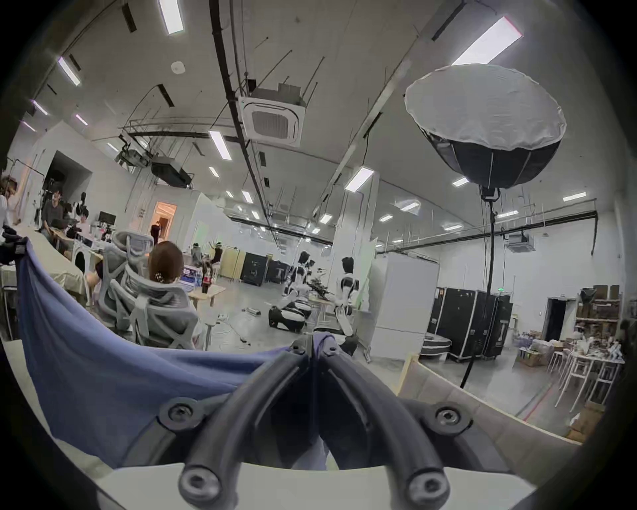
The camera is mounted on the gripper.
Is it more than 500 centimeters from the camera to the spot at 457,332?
no

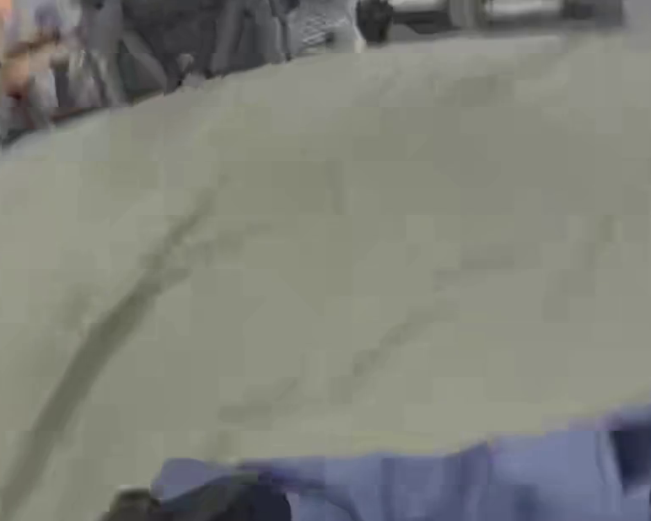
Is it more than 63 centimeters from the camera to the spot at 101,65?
yes

